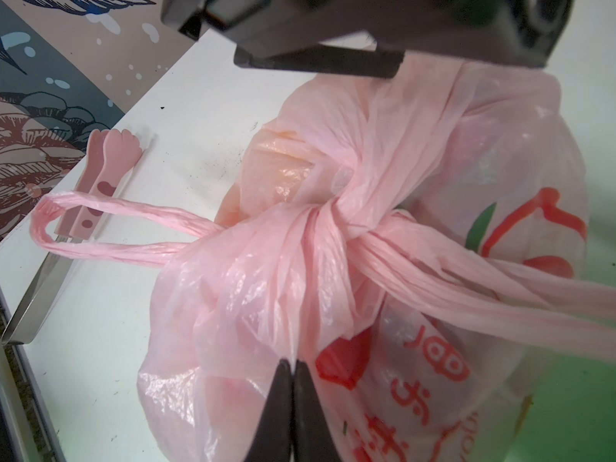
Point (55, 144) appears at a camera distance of 358 millimetres.
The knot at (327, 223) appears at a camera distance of 109 millimetres.
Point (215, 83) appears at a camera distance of 330 millimetres.
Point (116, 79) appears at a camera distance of 374 millimetres.
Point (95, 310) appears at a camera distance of 254 millimetres.
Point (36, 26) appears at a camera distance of 287 millimetres.
